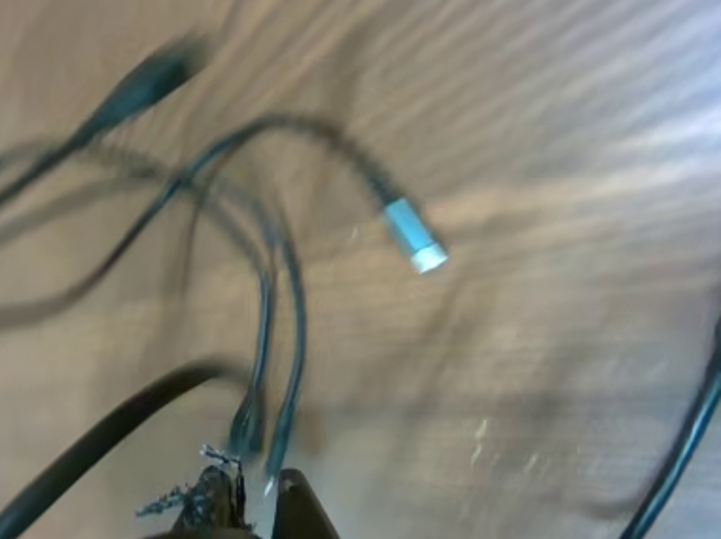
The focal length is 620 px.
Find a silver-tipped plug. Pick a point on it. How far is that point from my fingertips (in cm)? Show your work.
Where the fingertips would meet: at (268, 498), depth ≈ 9.5 cm
Silver-tipped plug: at (422, 250), depth ≈ 23.0 cm
Forward = object depth − fingertip depth = 23.0 − 9.5 = 13.5 cm
Right of the fingertips ≈ 5.8 cm
Down from the fingertips ≈ -4.3 cm
Total distance = √(forward² + right² + down²) = √(13.5² + 5.8² + (-4.3)²) = 15.3 cm
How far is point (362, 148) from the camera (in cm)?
24.2
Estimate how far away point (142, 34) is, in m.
0.33
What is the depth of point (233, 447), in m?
0.34
